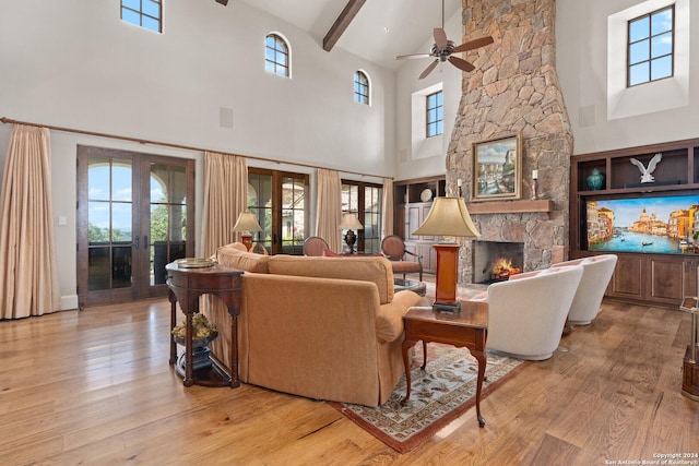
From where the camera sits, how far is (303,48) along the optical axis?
24.0 ft

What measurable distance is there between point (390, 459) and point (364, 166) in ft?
24.3

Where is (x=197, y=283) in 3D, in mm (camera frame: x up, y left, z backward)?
(-368, 1116, -2502)

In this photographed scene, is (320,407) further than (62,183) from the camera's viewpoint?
No

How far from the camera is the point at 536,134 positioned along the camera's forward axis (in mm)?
6164

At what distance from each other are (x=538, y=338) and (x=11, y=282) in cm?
613

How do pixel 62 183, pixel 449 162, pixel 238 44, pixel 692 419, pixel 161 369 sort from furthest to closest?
pixel 449 162 > pixel 238 44 > pixel 62 183 > pixel 161 369 > pixel 692 419

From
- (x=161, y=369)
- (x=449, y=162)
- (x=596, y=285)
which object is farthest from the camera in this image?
(x=449, y=162)

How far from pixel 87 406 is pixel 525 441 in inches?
108

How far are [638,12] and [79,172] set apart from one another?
353 inches

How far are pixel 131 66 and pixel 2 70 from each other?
1.48m

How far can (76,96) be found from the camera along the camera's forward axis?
4.82 meters

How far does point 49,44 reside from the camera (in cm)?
463

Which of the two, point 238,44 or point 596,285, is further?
point 238,44

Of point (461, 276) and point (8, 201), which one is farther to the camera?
point (461, 276)

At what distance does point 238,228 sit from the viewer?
215 inches

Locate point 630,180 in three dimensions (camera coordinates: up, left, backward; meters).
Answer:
(0.87, -4.66, -5.66)

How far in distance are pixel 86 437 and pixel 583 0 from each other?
333 inches

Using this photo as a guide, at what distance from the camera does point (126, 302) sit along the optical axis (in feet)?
17.3

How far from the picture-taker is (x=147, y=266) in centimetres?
550

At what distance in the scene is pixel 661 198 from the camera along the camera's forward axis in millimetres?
5164

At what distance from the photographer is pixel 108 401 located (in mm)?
2344

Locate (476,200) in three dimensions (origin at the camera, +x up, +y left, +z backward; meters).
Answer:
(0.67, -2.61, -7.02)
